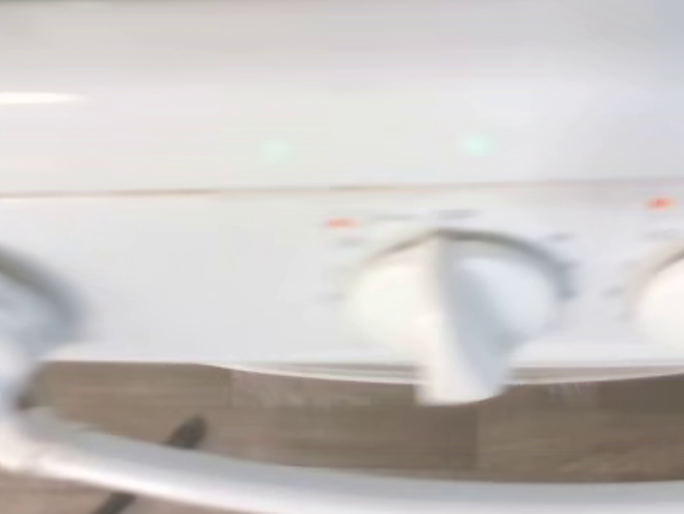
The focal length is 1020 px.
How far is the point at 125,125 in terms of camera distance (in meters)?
0.20

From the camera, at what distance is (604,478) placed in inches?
42.96

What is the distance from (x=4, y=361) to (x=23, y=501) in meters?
0.97

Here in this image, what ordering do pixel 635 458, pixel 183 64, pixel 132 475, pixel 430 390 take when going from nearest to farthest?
pixel 183 64 < pixel 430 390 < pixel 132 475 < pixel 635 458

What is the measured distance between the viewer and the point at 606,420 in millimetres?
1099

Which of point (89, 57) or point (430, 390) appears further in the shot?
point (430, 390)

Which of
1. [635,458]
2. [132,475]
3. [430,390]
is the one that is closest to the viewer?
[430,390]

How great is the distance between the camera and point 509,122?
7.89 inches

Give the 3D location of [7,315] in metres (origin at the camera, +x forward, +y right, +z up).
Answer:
(0.244, -0.080, -0.014)

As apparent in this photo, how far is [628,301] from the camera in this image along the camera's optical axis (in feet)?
0.84

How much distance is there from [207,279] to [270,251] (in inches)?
0.85

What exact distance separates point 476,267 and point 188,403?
95.1 cm

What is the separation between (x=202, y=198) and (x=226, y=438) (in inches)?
37.14

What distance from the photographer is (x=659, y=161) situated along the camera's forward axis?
8.20 inches

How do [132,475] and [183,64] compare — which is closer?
[183,64]

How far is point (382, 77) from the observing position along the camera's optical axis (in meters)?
0.20

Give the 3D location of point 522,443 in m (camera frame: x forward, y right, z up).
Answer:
(1.104, 0.197, -0.202)

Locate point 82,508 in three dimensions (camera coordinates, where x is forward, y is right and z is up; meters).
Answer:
(1.147, -0.292, -0.283)

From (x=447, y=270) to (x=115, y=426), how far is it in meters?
0.98

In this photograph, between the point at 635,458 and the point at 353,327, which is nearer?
the point at 353,327

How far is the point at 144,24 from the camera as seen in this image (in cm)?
20.1

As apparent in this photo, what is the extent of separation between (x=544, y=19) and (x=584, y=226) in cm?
5.3

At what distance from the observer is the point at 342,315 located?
26.7 cm
